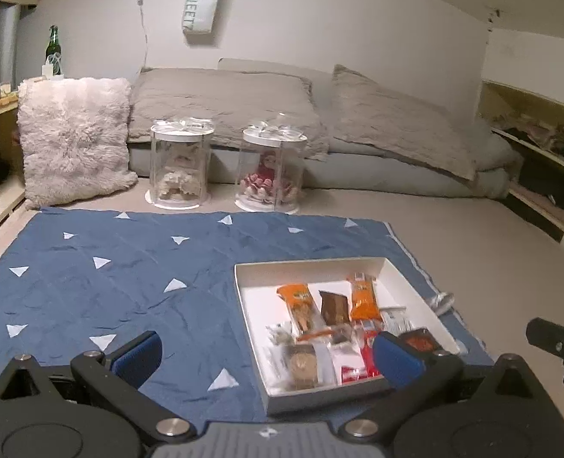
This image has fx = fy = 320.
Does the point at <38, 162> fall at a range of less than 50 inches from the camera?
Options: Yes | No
Yes
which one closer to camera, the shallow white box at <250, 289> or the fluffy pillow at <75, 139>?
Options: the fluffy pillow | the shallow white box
the shallow white box
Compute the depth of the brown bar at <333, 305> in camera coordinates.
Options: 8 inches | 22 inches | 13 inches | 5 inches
22 inches
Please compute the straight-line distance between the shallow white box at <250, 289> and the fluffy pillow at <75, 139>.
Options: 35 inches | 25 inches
25 inches
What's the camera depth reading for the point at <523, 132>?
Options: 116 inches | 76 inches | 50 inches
50 inches
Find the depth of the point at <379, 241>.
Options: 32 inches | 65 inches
32 inches
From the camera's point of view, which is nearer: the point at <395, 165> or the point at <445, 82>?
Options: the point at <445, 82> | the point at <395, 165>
the point at <395, 165>
